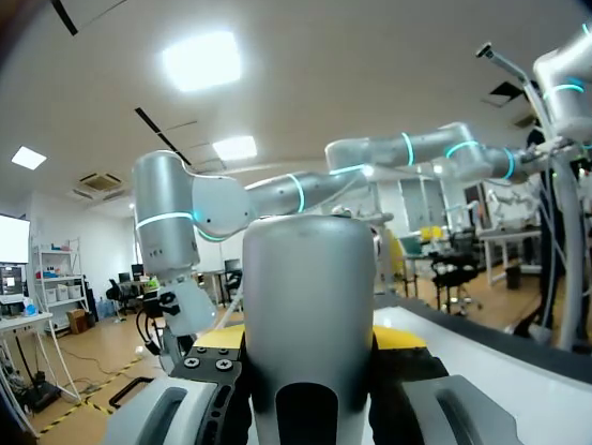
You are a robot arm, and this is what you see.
<question>Let me know whether the spot at pixel column 338, row 255 is farther from the camera than 50 mm. Yes or no?</question>
<answer>Yes</answer>
<question>I need to know which of the spot at pixel column 161, row 193 and the grey cylindrical probe at column 308, row 287 is farther from the camera.</question>
<answer>The spot at pixel column 161, row 193 is the farther one.</answer>
<question>what is distance of the spot at pixel column 388, row 267 to the camera
(Unit: mm)</question>
<answer>Its depth is about 2185 mm.</answer>
